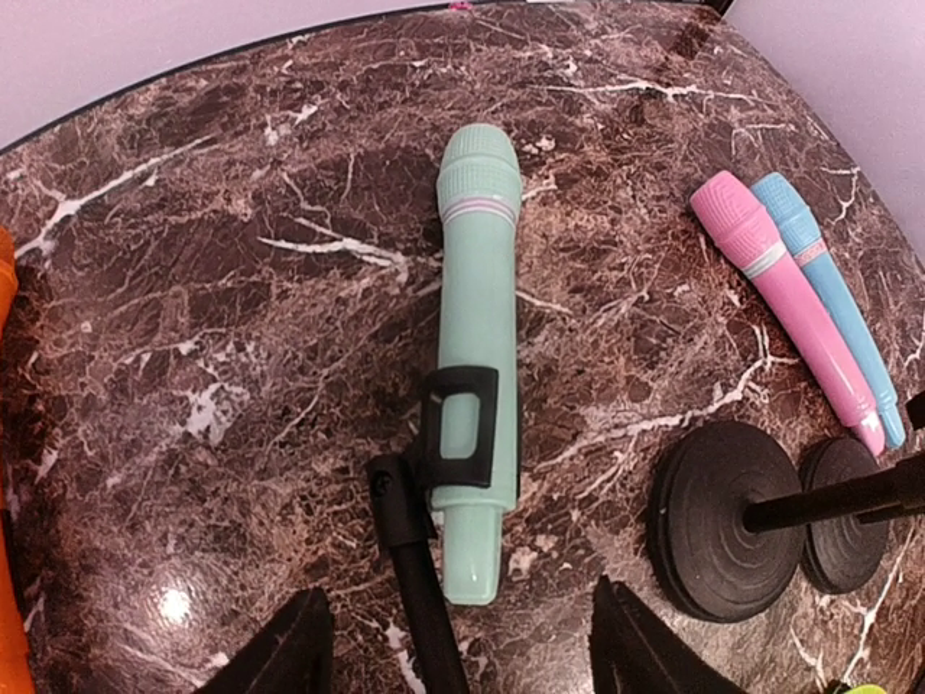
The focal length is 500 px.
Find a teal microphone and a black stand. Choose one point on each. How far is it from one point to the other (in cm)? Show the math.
Teal microphone: at (480, 188), depth ≈ 22.8 cm
Black stand: at (730, 513), depth ≈ 21.9 cm
Gap in the image plane ≈ 20.8 cm
Depth gap = 22.8 − 21.9 = 0.9 cm
Straight-line distance = √(gap in the image plane² + depth gap²) = √(20.8² + 0.9²) = 20.8 cm
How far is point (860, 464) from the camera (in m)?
0.253
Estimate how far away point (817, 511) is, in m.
0.174
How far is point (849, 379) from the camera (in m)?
0.263
